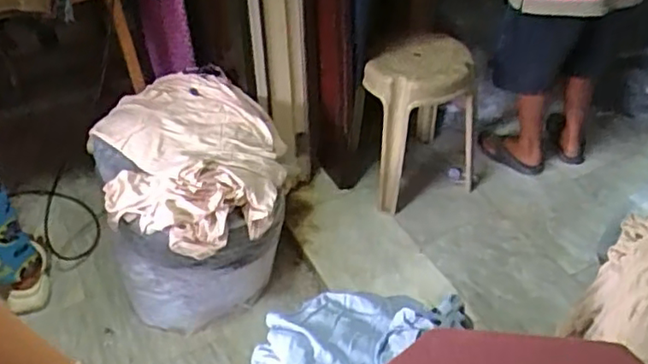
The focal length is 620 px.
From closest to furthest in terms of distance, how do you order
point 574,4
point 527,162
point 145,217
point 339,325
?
point 339,325 → point 145,217 → point 574,4 → point 527,162

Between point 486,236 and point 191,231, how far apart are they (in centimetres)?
87.4

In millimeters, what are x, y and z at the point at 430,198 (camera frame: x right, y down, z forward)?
(340, 53, 1995)

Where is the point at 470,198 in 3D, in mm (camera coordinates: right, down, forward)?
(463, 53, 1971)

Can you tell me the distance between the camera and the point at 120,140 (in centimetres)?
156.9

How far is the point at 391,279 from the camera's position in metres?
1.772

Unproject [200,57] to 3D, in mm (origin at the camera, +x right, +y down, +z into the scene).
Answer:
(-357, -359, 1804)

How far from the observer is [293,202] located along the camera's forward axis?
6.352 ft

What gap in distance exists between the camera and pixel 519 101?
1.926 metres

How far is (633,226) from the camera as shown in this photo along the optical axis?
3.366 ft

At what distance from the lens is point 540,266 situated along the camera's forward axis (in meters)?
1.712

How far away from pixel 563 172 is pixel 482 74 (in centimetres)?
50.0

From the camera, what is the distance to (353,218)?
1.869m

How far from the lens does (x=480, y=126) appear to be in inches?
80.15

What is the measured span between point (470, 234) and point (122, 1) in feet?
3.882

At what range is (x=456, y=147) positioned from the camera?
2.052 meters

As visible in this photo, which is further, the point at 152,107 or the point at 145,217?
the point at 152,107

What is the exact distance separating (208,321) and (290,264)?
0.284 m

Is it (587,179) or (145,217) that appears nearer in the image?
(145,217)

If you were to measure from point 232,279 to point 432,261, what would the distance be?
58.3 centimetres

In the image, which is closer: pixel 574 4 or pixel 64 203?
pixel 574 4

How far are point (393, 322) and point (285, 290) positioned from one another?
90.3 centimetres

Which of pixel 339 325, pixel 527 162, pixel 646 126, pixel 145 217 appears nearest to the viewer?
pixel 339 325
